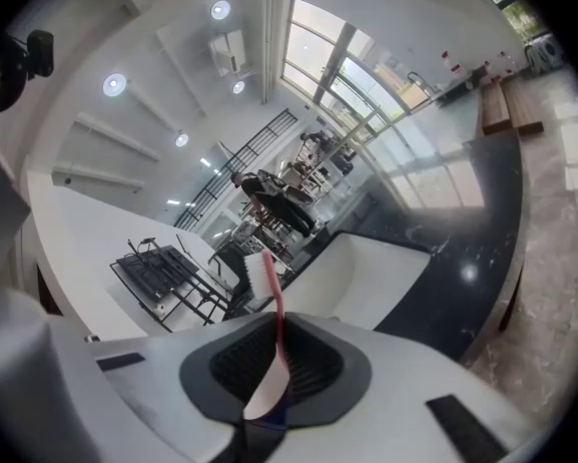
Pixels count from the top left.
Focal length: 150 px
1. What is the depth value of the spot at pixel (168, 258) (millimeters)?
1641 mm
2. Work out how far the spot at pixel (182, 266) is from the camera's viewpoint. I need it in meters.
1.758 m
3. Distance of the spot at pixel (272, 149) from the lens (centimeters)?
478.2 cm
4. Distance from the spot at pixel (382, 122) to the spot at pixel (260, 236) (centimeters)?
415.6 cm
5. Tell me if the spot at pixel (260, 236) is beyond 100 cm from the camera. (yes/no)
yes
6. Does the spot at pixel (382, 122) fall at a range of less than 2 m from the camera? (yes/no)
no
